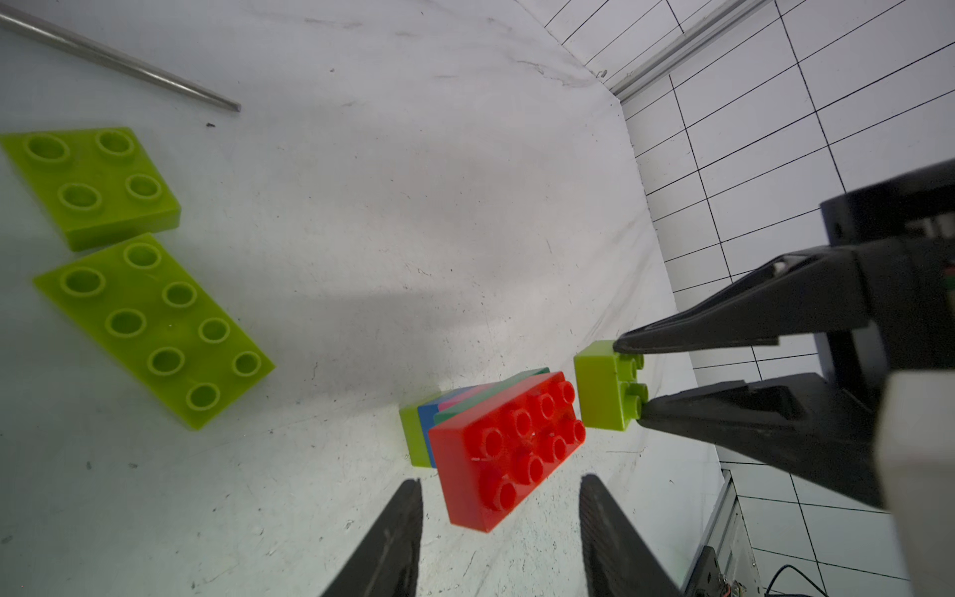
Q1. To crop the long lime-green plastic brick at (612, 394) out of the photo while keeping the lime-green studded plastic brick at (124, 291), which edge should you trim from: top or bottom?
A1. bottom

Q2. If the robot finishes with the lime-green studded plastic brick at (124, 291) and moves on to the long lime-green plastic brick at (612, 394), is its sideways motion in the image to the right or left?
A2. right

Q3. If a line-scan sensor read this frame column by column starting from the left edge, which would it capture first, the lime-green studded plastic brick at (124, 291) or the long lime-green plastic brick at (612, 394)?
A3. the lime-green studded plastic brick

